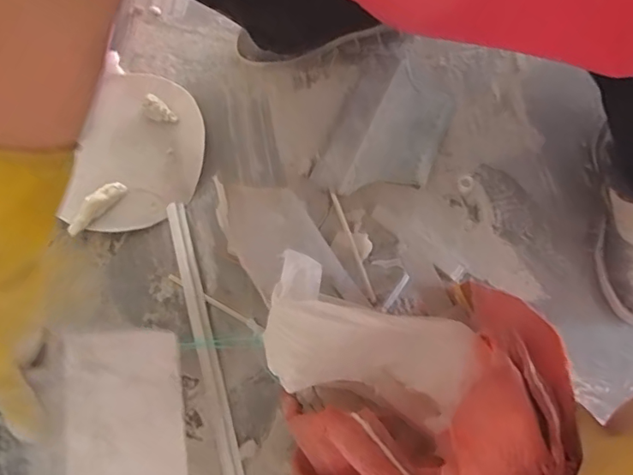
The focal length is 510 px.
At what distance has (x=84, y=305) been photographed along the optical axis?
535mm

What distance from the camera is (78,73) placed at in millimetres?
311

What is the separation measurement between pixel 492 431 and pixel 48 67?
313mm

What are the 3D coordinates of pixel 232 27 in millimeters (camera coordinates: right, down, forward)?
(-109, -271, 665)

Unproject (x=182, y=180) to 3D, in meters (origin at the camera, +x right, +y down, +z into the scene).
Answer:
(-0.156, -0.066, 0.591)

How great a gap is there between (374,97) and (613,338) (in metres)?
0.39

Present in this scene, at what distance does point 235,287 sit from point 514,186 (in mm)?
340

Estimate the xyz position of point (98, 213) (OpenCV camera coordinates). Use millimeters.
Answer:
(-247, -27, 569)

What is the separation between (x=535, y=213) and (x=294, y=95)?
31.8 cm

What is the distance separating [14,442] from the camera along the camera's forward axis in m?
0.36

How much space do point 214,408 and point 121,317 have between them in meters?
0.14

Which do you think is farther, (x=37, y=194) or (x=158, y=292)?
(x=158, y=292)

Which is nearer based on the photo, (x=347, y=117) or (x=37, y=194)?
(x=37, y=194)

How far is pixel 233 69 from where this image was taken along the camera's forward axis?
646 millimetres

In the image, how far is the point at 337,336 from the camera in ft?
1.27

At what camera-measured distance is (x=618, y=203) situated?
20.98 inches

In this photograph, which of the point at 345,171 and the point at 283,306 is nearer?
the point at 283,306

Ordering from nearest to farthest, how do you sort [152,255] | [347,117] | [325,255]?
[325,255]
[152,255]
[347,117]

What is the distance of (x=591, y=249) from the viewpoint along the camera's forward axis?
1.858ft

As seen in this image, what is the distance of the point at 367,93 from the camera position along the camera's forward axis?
633 mm

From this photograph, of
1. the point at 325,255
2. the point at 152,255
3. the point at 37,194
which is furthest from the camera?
the point at 152,255

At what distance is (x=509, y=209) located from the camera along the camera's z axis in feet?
1.92

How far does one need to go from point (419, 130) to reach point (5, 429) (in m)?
0.50
